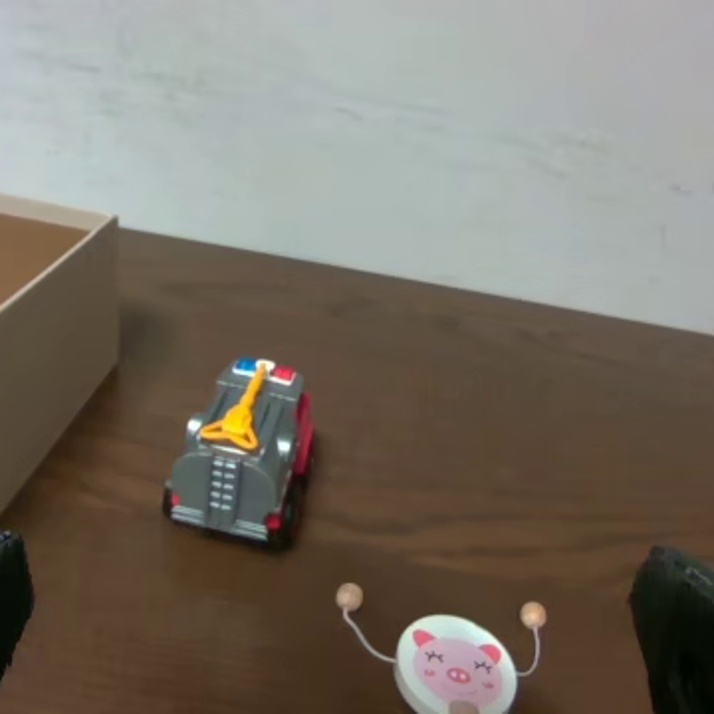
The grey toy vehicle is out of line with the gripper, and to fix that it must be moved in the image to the right.
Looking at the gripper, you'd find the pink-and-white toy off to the right in this shot.
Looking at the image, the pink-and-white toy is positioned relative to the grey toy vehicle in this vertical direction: down.
